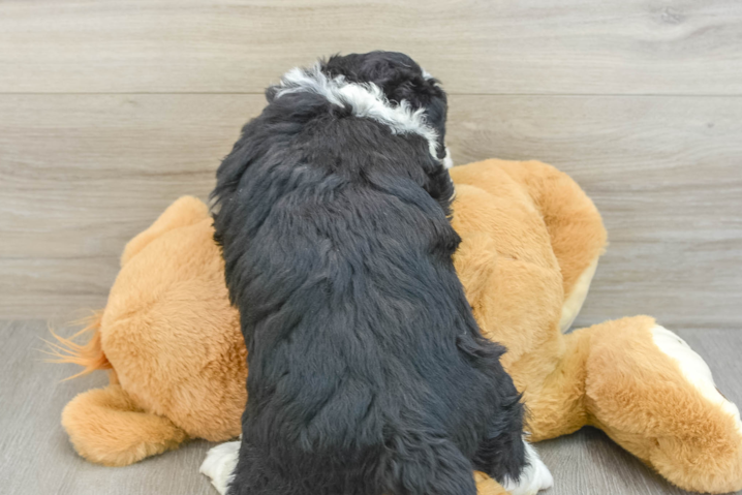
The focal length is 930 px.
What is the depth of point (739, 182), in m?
0.78
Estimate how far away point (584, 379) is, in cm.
66.1
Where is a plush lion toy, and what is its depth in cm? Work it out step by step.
Pixel: (508, 304)
Opposite edges: (64, 340), (705, 366)
Span in pixels = sqrt((705 - 64)^2 + (366 - 340)^2) = 642 px
Actual span: about 45.0 cm
Depth = focal length * actual span / span in pixels = 930 * 45.0 / 642 = 65.2 cm
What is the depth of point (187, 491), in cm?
64.4
